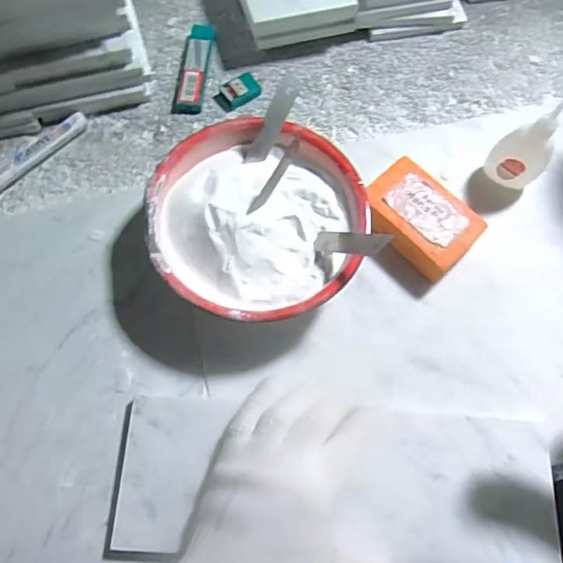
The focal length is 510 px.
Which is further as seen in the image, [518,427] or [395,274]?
[395,274]

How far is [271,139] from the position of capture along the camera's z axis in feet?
1.351

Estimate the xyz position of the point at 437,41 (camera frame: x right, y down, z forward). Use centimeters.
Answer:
(16.1, -24.8, 53.0)

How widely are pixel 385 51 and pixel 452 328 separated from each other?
295 millimetres

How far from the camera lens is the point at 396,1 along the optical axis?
0.513 meters

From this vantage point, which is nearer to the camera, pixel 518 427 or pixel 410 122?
pixel 518 427

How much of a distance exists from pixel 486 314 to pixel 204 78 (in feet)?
1.118

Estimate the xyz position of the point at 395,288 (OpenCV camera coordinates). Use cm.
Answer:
(9.4, 0.5, 42.3)

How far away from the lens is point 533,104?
505 mm

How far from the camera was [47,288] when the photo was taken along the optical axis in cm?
41.1

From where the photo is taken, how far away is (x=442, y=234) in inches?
16.06

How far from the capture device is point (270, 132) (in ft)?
1.340

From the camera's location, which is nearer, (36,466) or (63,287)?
(36,466)

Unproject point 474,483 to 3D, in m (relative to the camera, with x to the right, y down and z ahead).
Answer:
(0.135, 0.141, 0.360)

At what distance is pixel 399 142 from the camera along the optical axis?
0.478 metres

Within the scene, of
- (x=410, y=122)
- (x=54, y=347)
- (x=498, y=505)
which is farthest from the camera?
(x=410, y=122)

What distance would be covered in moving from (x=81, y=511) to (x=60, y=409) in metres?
0.073

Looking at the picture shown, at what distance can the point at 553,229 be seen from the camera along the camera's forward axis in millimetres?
451

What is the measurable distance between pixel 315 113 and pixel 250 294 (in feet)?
0.691

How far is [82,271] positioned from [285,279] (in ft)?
0.549

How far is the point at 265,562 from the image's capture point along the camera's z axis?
0.299 metres

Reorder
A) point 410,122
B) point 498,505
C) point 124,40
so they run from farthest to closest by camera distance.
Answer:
point 410,122 > point 124,40 > point 498,505

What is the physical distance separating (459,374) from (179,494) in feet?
0.736
